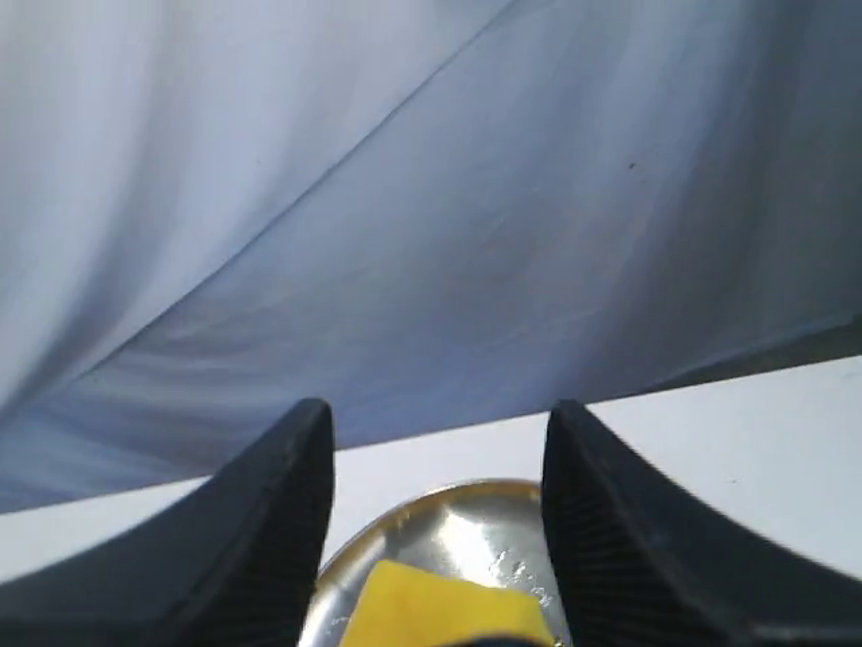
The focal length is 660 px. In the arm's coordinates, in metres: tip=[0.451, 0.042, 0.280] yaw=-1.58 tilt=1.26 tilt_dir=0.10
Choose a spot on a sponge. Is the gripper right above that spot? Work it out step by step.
Sponge: pixel (445, 604)
Where the gripper would land: below the picture
Gap right in the picture ~ -0.070 m
Gap up in the picture ~ 0.104 m
Picture right, in the arm's axes = (cos(yaw), sin(yaw)) = (cos(-1.58), sin(-1.58)) = (-0.009, -1.000)
Picture up, in the arm's axes = (-sin(yaw), cos(yaw)) = (1.000, -0.009)
Move = gap right * picture right + gap up * picture up = -0.070 * (-0.009, -1.000) + 0.104 * (1.000, -0.009) = (0.105, 0.069) m
New position = tip + move = (0.451, 0.042) + (0.105, 0.069) = (0.556, 0.111) m
Distance to move = sqrt(0.105**2 + 0.069**2) = 0.126 m
Lined up (within 0.02 m)? 0.126 >= 0.02, so no
